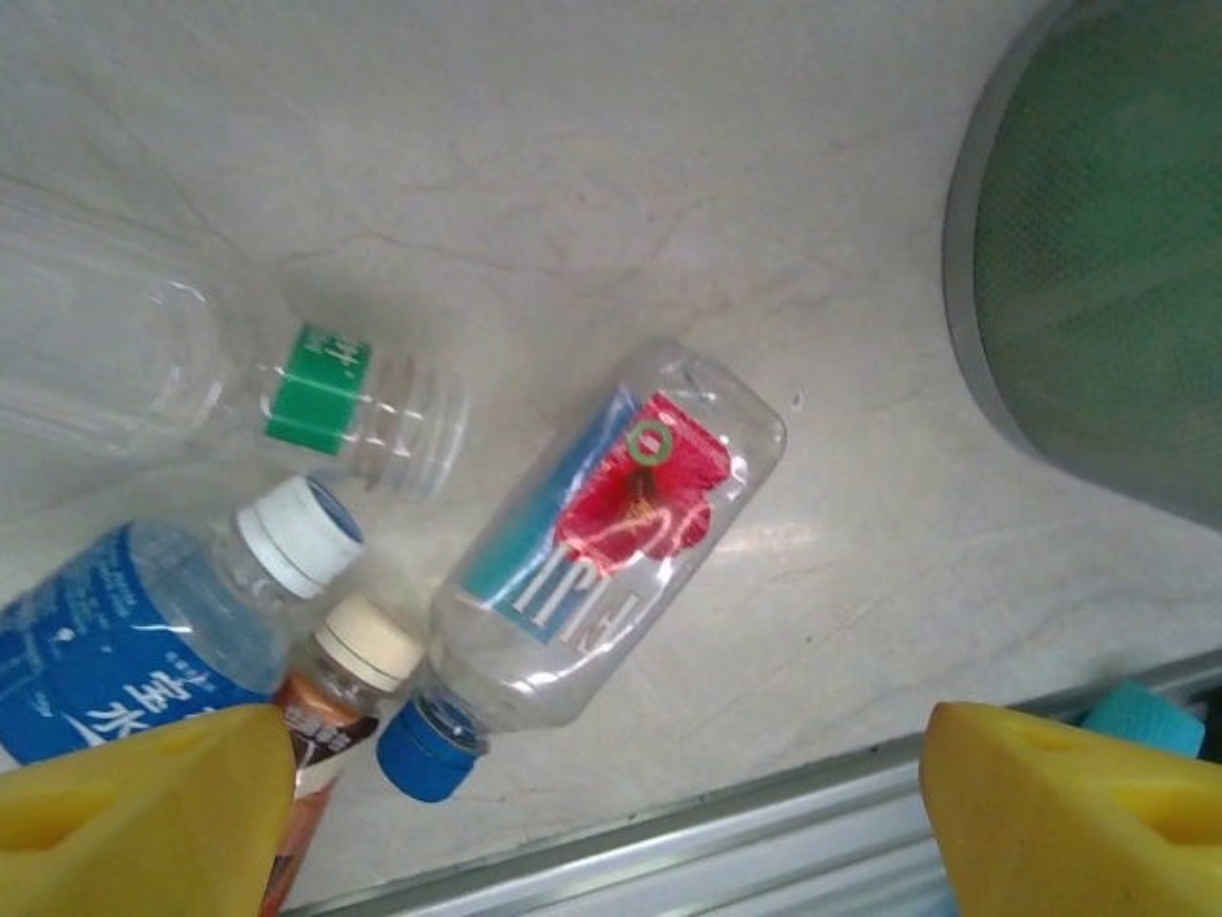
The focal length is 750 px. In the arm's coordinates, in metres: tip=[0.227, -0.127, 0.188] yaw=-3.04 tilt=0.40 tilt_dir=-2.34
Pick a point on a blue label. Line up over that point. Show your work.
Blue label: pixel (96, 669)
Spot straight below the gripper: (445, 472)
Error right in the image ≈ -0.090 m
Error up in the image ≈ -0.029 m
Image right, in the arm's axes = (cos(yaw), sin(yaw)) = (cos(-3.04), sin(-3.04)) = (-0.995, -0.101)
Image up, in the arm's axes = (-sin(yaw), cos(yaw)) = (0.101, -0.995)
Move = error right × image right + error up × image up = -0.090 × (-0.995, -0.101) + (-0.029) × (0.101, -0.995) = (0.087, 0.038) m
New position = tip + move = (0.227, -0.127) + (0.087, 0.038) = (0.314, -0.089) m
Distance to move = √(0.087² + 0.038²) = 0.095 m
Already lined up (within 0.02 m)? 0.095 ≥ 0.02, so no
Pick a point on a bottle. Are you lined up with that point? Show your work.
Bottle: pixel (613, 520)
Spot straight below the gripper: (445, 472)
Error right in the image ≈ 0.041 m
Error up in the image ≈ -0.007 m
Image right, in the arm's axes = (cos(yaw), sin(yaw)) = (cos(-3.04), sin(-3.04)) = (-0.995, -0.101)
Image up, in the arm's axes = (-sin(yaw), cos(yaw)) = (0.101, -0.995)
Move = error right × image right + error up × image up = 0.041 × (-0.995, -0.101) + (-0.007) × (0.101, -0.995) = (-0.042, 0.003) m
New position = tip + move = (0.227, -0.127) + (-0.042, 0.003) = (0.185, -0.124) m
Distance to move = √((-0.042)² + 0.003²) = 0.042 m
Lined up (within 0.02 m)? 0.042 ≥ 0.02, so no
